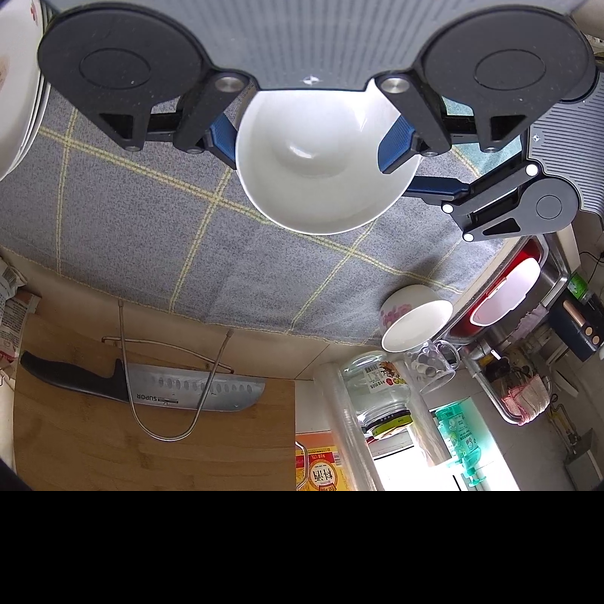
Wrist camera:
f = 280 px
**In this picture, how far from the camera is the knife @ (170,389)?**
I'd say 0.241 metres.

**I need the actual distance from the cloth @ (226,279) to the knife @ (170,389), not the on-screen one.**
It comes to 0.142 metres.

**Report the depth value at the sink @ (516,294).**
I'd say 0.563 metres.

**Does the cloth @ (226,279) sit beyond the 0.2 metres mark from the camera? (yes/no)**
Yes

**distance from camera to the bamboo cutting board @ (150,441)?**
Depth: 0.199 metres.

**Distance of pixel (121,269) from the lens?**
I'd say 0.243 metres.

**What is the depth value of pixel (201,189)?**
Close to 0.223 metres.

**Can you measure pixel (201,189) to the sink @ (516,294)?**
I'd say 0.727 metres.

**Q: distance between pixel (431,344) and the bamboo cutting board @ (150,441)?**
Roughly 0.493 metres.

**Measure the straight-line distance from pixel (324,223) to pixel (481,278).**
Estimated: 0.418 metres.

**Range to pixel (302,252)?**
Maybe 0.289 metres.

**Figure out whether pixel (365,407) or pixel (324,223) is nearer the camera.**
That's pixel (324,223).

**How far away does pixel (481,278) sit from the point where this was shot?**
Roughly 0.437 metres.

